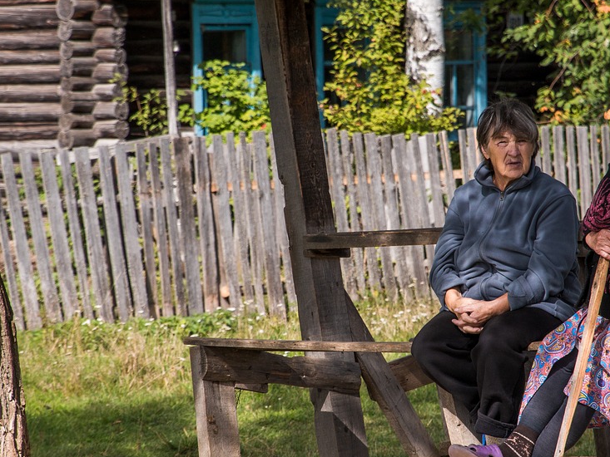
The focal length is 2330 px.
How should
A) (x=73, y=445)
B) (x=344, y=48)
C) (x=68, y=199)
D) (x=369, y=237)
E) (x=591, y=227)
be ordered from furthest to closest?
(x=344, y=48) → (x=68, y=199) → (x=73, y=445) → (x=369, y=237) → (x=591, y=227)

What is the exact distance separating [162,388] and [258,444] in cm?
226

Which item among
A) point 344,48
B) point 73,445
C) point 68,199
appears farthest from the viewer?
point 344,48

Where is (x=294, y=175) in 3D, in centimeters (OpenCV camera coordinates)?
(-5, -26, 1149)

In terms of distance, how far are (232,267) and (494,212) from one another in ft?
31.6

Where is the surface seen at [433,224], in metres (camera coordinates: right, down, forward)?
(1.11, -0.03, 20.05)

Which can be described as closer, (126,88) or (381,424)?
(381,424)

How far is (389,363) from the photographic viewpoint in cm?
1135

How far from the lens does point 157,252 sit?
1896 cm

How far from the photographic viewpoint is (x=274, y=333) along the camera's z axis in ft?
58.2

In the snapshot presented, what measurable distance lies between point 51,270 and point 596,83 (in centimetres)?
848

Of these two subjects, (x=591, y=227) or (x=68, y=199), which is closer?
(x=591, y=227)

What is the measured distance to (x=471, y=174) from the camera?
2040cm

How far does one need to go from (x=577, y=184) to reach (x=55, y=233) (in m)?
6.43

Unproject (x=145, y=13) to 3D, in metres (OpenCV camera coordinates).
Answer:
(-1.85, -2.49, 27.12)

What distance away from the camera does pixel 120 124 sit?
26.1 meters

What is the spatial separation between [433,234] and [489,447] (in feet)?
6.59

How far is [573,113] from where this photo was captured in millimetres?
26264

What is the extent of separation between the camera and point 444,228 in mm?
10126

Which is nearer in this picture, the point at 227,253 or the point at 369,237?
the point at 369,237

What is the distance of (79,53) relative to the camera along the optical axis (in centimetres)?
2596

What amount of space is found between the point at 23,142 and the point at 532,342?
61.2 ft

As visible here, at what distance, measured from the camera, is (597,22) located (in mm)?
24487
